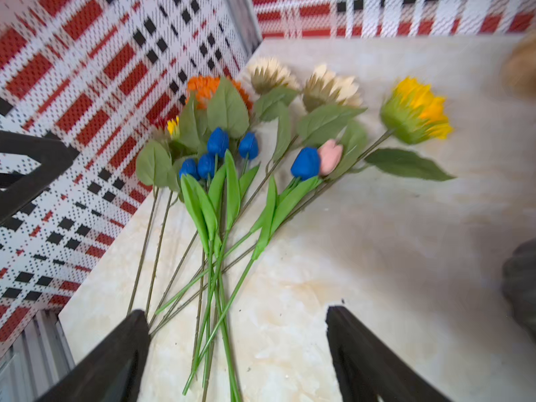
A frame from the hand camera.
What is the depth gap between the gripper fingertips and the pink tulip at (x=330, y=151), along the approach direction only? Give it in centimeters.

Approx. 23.0 centimeters.

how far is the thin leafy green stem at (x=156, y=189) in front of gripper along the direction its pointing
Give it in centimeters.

Approx. 34.5 centimeters.

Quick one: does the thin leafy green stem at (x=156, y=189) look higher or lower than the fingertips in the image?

Higher.

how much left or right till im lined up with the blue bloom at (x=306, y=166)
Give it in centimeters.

Right 8.7 centimeters.

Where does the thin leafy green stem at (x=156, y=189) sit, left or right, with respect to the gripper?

Left.

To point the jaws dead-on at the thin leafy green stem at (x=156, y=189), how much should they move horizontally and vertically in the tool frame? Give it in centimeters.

Left 16.1 centimeters, then down 9.8 centimeters.

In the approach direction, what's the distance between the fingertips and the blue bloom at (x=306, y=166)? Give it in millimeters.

Approx. 210 millimeters.

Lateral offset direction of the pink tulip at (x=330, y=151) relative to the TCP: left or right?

Right.

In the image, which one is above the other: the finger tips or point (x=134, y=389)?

The finger tips.

